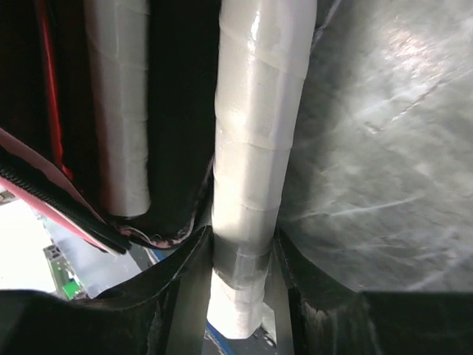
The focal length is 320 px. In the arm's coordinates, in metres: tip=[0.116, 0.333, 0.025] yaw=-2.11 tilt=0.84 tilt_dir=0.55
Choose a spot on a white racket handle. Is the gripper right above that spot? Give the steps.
White racket handle: at (260, 123)
Going straight down, the gripper lands at: (260, 224)
Gap right in the picture ≈ 0.020 m
Gap up in the picture ≈ 0.058 m
Picture right, in the arm's axes = (cos(yaw), sin(yaw)) = (cos(-2.11), sin(-2.11)) = (-0.513, -0.858)
Picture up, in the arm's axes = (-sin(yaw), cos(yaw)) = (0.858, -0.513)
Move = gap right · picture right + gap up · picture up = 0.020 · (-0.513, -0.858) + 0.058 · (0.858, -0.513) = (0.040, -0.047) m
Target = tip + move = (0.116, 0.333) + (0.040, -0.047) = (0.156, 0.286) m
Length of the move = √(0.040² + (-0.047)²) = 0.062 m
Lined up (within 0.02 m)? 0.062 ≥ 0.02, so no
